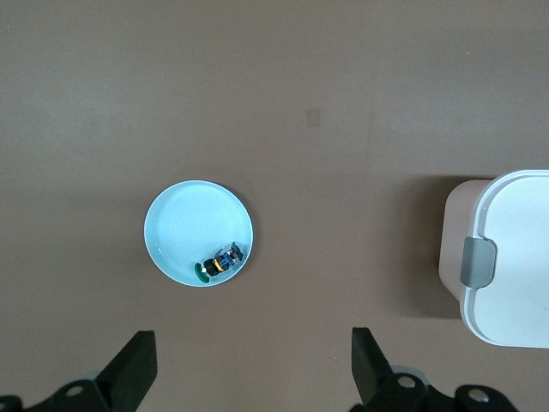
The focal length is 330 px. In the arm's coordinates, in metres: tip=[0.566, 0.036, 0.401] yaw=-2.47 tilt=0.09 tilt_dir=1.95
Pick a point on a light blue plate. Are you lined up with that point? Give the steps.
Light blue plate: pixel (195, 218)
Where the gripper would land: (277, 203)
Error right in the image: about -0.143 m
Error up in the image: about -0.024 m
Image right, in the arm's axes = (cos(yaw), sin(yaw)) = (cos(-2.47), sin(-2.47)) = (-0.783, -0.622)
Image up, in the arm's axes = (-sin(yaw), cos(yaw)) = (0.622, -0.783)
Move = error right * image right + error up * image up = -0.143 * (-0.783, -0.622) + (-0.024) * (0.622, -0.783) = (0.097, 0.108) m
Target = tip + move = (0.566, 0.036) + (0.097, 0.108) = (0.663, 0.144) m
Length of the move = sqrt(0.097^2 + 0.108^2) = 0.145 m
Lined up (within 0.02 m)? 0.145 >= 0.02, so no
